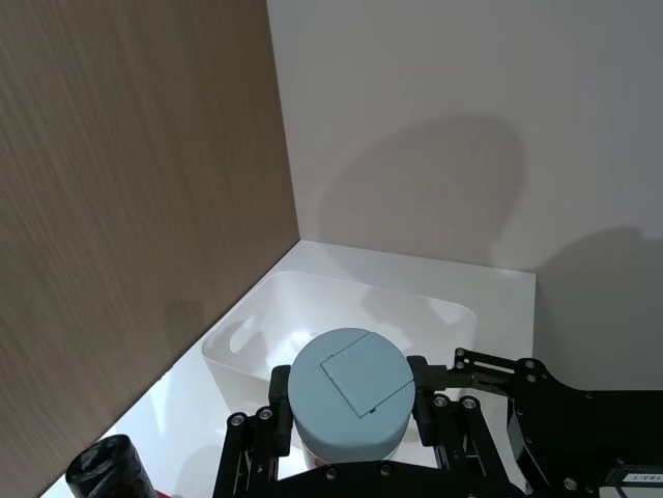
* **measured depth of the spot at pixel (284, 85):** 765 mm
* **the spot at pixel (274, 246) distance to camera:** 843 mm
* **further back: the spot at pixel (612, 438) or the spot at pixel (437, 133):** the spot at pixel (437, 133)
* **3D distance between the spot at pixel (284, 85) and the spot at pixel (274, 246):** 314 mm
